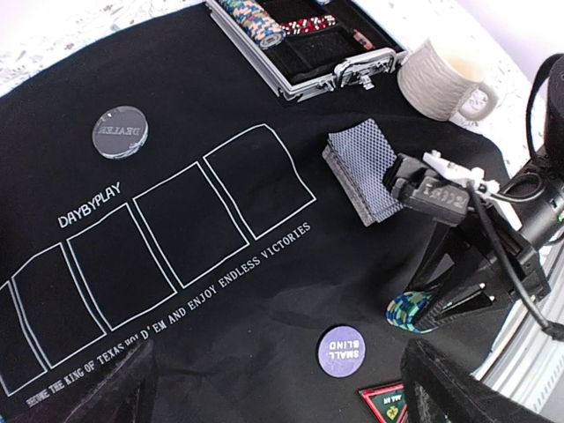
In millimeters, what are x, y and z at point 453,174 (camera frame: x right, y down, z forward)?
(97, -19, 148)

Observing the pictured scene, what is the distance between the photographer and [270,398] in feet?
0.723

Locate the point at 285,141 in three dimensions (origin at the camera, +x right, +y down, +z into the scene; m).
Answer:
(0.006, -0.064, 0.285)

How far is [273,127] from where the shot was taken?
0.947ft

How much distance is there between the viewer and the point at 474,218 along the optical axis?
0.179 meters

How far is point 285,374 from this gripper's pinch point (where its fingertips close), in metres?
0.163

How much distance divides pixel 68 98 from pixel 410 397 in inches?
15.62

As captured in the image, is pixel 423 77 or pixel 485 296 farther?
pixel 423 77

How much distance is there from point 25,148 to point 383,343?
42.4 cm

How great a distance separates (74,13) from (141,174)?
0.334m

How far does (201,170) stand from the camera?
272 mm

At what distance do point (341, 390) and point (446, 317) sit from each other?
0.113 metres

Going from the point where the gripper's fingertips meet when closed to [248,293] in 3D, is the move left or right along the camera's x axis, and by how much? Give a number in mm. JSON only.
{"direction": "left", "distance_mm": 27}

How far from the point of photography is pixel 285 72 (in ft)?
1.052

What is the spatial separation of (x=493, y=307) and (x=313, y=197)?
0.618 ft

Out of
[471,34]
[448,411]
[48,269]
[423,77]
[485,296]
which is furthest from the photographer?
[471,34]

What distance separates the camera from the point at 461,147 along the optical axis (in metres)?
0.333

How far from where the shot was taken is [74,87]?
0.915ft

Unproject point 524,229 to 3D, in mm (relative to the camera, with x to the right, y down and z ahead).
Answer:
(165, 15, 155)

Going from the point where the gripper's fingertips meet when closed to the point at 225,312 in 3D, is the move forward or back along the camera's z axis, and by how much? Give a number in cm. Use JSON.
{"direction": "forward", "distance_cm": 14.4}

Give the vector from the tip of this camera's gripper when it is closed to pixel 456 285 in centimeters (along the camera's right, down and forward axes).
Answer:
(12.1, 0.1, 8.3)

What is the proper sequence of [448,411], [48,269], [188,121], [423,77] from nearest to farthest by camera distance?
[448,411] < [48,269] < [188,121] < [423,77]

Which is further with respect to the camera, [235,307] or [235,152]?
[235,152]

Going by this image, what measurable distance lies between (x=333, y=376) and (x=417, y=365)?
18.1 centimetres

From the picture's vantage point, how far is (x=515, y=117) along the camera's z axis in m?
0.414

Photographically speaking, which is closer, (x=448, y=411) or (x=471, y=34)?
(x=448, y=411)

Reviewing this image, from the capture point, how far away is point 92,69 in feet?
0.955
